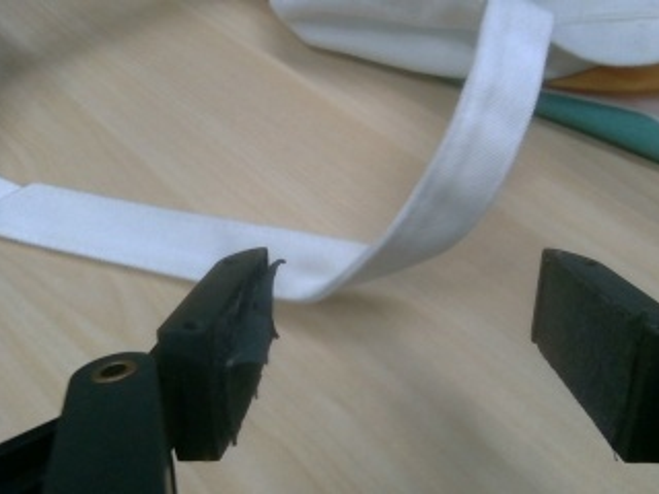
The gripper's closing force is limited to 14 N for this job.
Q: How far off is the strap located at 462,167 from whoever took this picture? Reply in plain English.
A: Roughly 11.5 cm.
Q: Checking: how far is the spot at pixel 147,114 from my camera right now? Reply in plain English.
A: Around 21.5 cm.
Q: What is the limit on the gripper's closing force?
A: 14 N
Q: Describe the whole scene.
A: A white fabric strap lies on a light wood-grain surface and curves up towards a pale fabric item at the top. Green and orange-brown items are partly visible at the upper right. Two dark gripper fingers reach in from the lower left and the right.
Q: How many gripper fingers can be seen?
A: Two
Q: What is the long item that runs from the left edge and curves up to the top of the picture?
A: A white fabric strap
